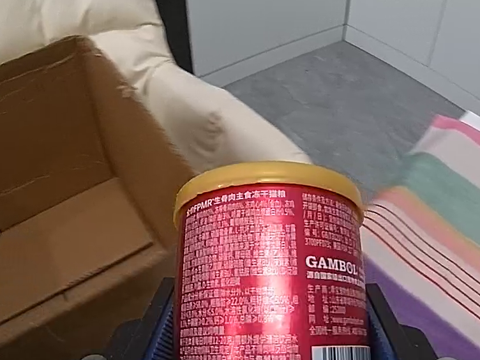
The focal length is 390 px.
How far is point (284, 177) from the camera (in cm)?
9.5
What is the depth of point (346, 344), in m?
0.084
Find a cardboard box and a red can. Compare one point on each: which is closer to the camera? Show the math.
Cardboard box: at (46, 142), depth ~ 42.0 cm
Red can: at (272, 346), depth ~ 7.8 cm
Depths: 7.8 < 42.0
Answer: red can
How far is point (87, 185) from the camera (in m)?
0.493
